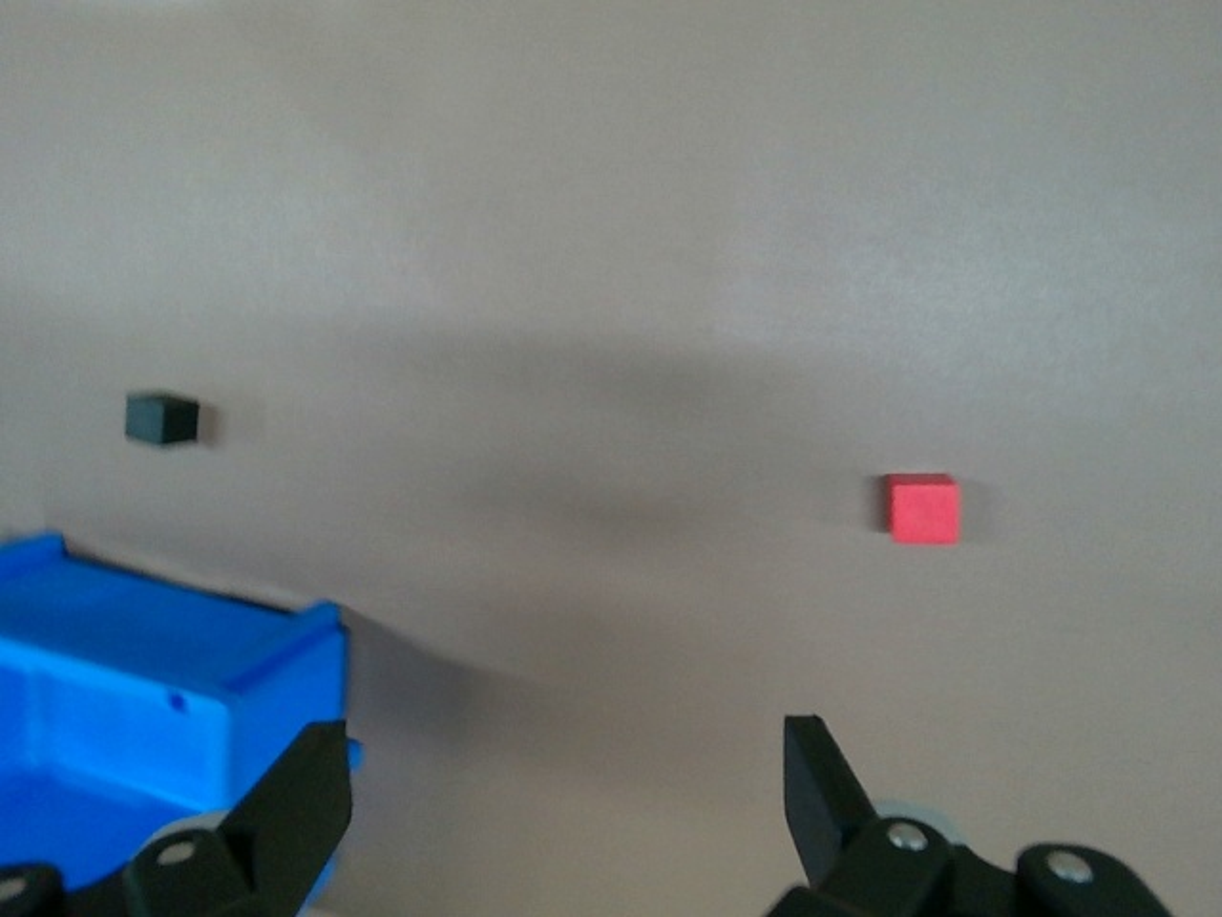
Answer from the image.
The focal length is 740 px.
Question: Find the true width of the red cube.
A) 0.04 m
B) 0.08 m
Answer: A)

Question: What is the distance between the red cube at x=923, y=501 and the small dark block at x=163, y=419, measured point to point?
A) 0.26 m
B) 0.18 m
C) 0.37 m
D) 0.53 m
Answer: D)

Question: Depth reading at the red cube?
A) 0.26 m
B) 0.17 m
C) 0.42 m
D) 0.67 m
Answer: C)

